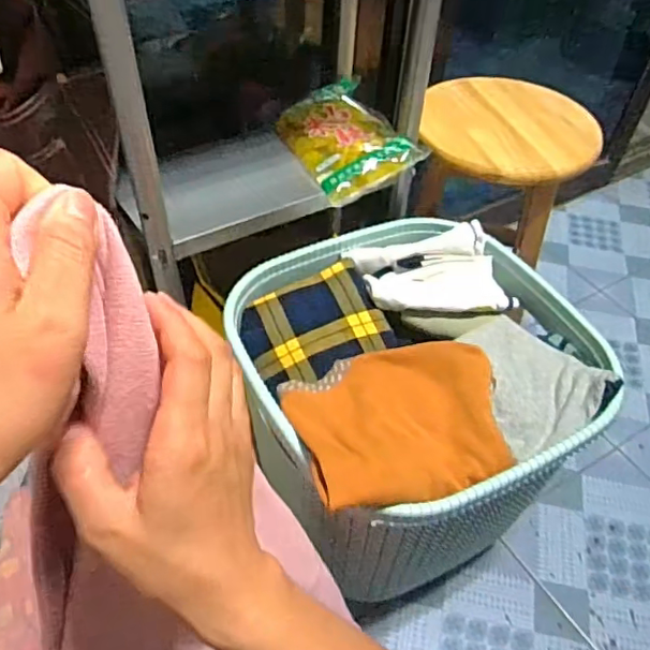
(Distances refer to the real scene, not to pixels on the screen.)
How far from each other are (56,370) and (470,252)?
27.91 inches

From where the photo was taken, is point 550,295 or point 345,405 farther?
point 550,295

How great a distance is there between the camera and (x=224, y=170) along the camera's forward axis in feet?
2.700

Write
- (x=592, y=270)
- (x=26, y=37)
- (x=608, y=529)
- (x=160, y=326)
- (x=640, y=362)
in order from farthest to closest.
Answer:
1. (x=592, y=270)
2. (x=640, y=362)
3. (x=608, y=529)
4. (x=26, y=37)
5. (x=160, y=326)

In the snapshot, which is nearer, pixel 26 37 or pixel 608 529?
pixel 26 37

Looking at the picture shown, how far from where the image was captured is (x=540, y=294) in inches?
31.65

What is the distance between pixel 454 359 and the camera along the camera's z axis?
26.33 inches

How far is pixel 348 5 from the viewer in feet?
2.761

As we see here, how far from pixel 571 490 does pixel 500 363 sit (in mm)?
419

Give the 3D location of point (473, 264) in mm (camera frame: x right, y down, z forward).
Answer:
(204, -81, 843)

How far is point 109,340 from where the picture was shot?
257mm

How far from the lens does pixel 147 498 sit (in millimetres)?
251

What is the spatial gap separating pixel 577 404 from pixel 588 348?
0.351ft

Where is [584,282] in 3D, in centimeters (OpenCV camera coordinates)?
(56.2, -8.9, 132.6)

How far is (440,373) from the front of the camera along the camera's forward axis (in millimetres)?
664

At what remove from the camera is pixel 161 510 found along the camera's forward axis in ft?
0.824

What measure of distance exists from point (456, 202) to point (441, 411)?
3.264ft

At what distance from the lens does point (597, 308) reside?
50.89 inches

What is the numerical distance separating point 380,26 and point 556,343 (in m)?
0.529

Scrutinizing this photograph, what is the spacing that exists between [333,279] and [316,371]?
0.126 m

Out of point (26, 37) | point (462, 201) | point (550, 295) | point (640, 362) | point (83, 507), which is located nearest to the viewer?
point (83, 507)

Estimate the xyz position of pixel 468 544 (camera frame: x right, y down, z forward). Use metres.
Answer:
(0.216, 0.331, 0.887)

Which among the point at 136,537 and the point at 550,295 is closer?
the point at 136,537
